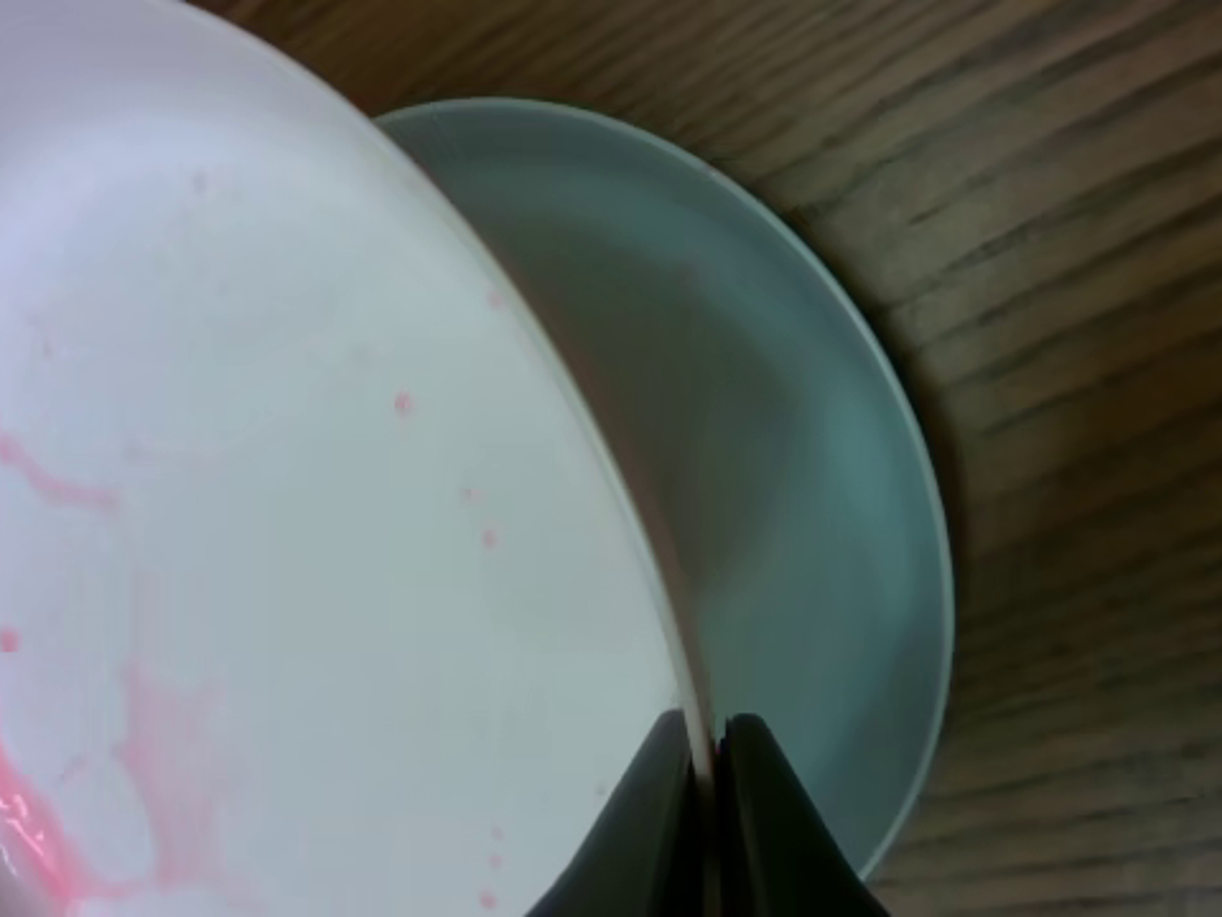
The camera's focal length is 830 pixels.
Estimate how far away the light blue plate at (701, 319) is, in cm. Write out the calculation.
Actual size ≈ 14.8 cm
Edges: (556, 105), (928, 763)
Size in pixels = sqrt((928 - 556)^2 + (763 - 105)^2) = 756 px
Depth = focal length * actual size / size in pixels = 830 * 14.8 / 756 = 16.2 cm
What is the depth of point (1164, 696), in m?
0.148
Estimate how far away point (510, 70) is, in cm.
17.1
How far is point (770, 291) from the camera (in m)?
0.155
